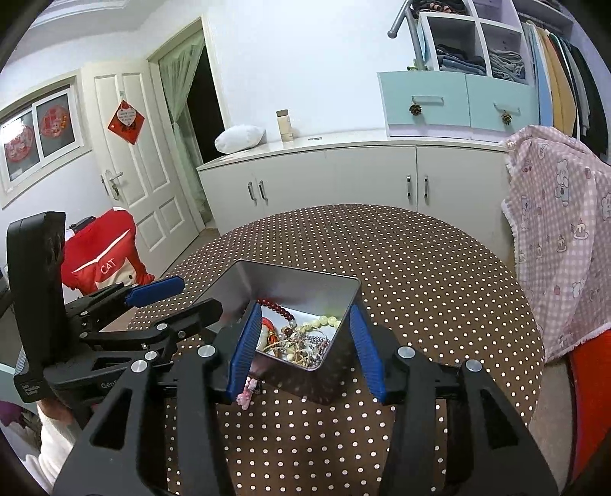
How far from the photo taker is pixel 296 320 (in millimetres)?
250

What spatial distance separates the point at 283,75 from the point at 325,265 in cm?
137.4

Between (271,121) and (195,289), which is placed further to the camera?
(271,121)

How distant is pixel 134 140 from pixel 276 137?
4.014 feet

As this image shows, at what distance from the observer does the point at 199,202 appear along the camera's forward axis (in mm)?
2283

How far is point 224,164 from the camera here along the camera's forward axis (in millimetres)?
1128

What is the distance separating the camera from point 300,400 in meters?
0.172

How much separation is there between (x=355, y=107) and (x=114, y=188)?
68.32 inches

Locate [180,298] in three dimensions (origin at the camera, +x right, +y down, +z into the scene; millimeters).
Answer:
(-191, 76, 323)

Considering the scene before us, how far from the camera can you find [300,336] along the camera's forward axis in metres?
0.227

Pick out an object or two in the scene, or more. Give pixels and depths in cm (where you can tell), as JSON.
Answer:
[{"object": "open metal tin", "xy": [306, 279], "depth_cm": 22.2}, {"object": "dark red bead bracelet", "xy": [281, 309]}, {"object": "red garment", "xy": [103, 260], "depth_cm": 71.7}, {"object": "pale green bead bracelet", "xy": [323, 321]}]

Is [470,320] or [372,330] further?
[470,320]

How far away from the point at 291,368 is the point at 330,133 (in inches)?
52.96

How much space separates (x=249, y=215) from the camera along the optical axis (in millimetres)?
1257

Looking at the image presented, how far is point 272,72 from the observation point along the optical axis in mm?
1164

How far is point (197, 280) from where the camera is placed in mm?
357

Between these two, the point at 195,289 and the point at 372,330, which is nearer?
the point at 372,330

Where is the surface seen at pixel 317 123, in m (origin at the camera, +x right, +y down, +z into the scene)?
(0.075, -0.752, 1.274)
